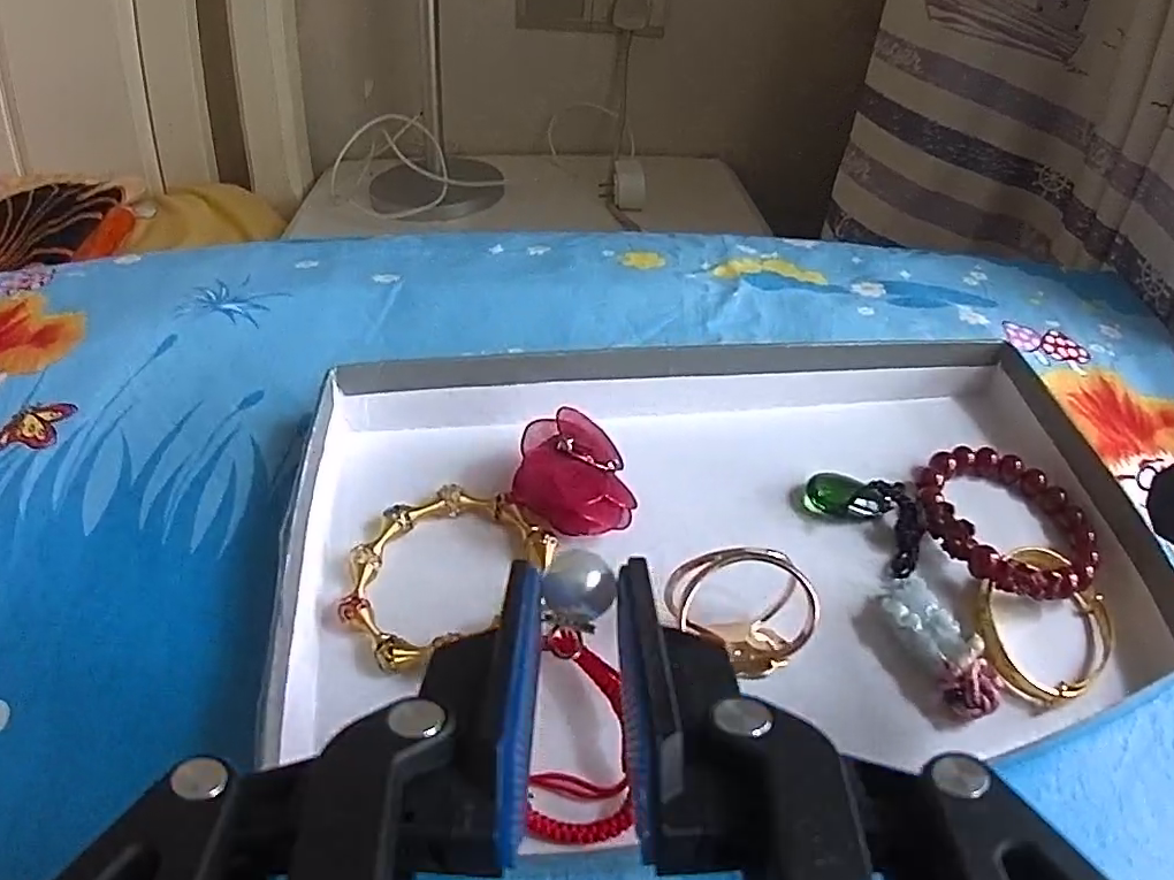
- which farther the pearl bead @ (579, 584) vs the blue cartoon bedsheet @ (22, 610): The blue cartoon bedsheet.
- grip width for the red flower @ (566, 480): 4.3 cm.
